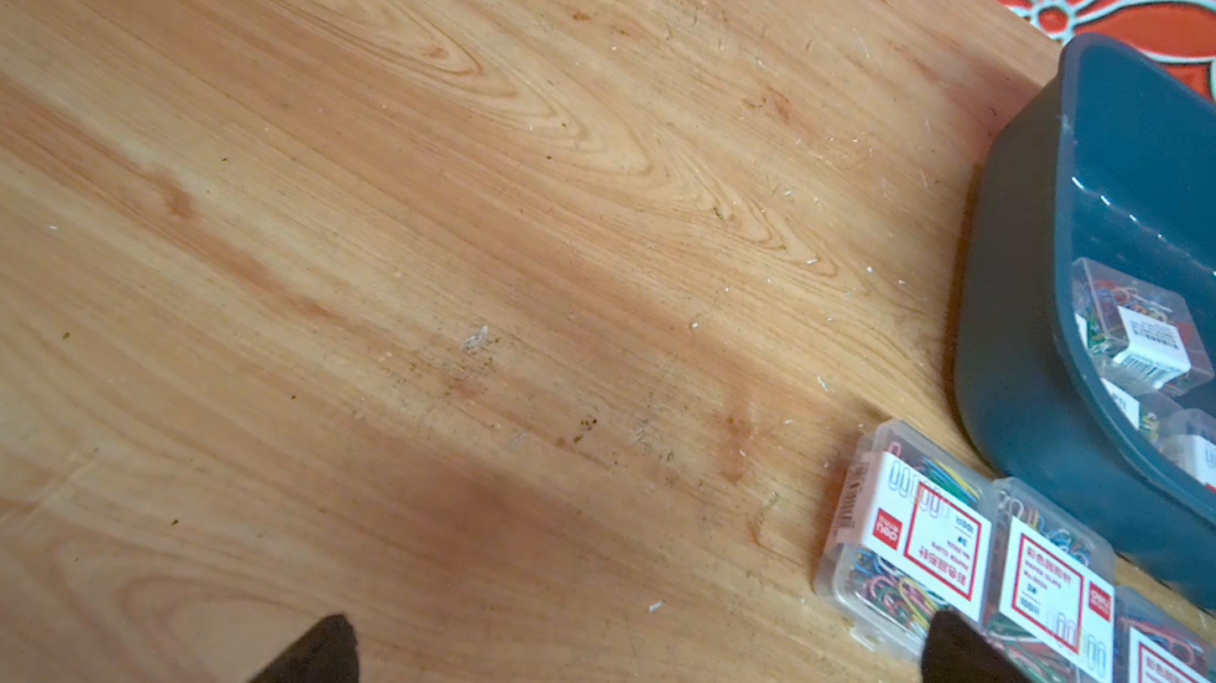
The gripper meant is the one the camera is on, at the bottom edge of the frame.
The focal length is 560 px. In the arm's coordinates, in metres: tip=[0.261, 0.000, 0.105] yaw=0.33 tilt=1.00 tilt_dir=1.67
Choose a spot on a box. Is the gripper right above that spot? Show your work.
Box: pixel (906, 561)
Going straight down, the gripper lands at: (542, 644)
Gap right in the image ≈ 0.117 m
Gap up in the image ≈ 0.022 m
Image right, in the arm's axes = (cos(yaw), sin(yaw)) = (cos(0.33), sin(0.33)) = (0.946, 0.324)
Image up, in the arm's axes = (-sin(yaw), cos(yaw)) = (-0.324, 0.946)
Move = gap right × image right + gap up × image up = 0.117 × (0.946, 0.324) + 0.022 × (-0.324, 0.946) = (0.104, 0.059) m
Target = tip + move = (0.261, 0.000) + (0.104, 0.059) = (0.365, 0.059) m
Distance to move = √(0.104² + 0.059²) = 0.120 m
Lined up (within 0.02 m)? 0.120 ≥ 0.02, so no
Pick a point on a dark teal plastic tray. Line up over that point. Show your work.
Dark teal plastic tray: pixel (1129, 178)
Going straight down, the gripper lands at: (542, 644)
Gap right in the image ≈ 0.330 m
Gap up in the image ≈ 0.230 m
Image right, in the arm's axes = (cos(yaw), sin(yaw)) = (cos(0.33), sin(0.33)) = (0.946, 0.324)
Image up, in the arm's axes = (-sin(yaw), cos(yaw)) = (-0.324, 0.946)
Move = gap right × image right + gap up × image up = 0.330 × (0.946, 0.324) + 0.230 × (-0.324, 0.946) = (0.238, 0.325) m
Target = tip + move = (0.261, 0.000) + (0.238, 0.325) = (0.499, 0.325) m
Distance to move = √(0.238² + 0.325²) = 0.403 m
Lined up before the move (within 0.02 m)? 0.403 ≥ 0.02, so no
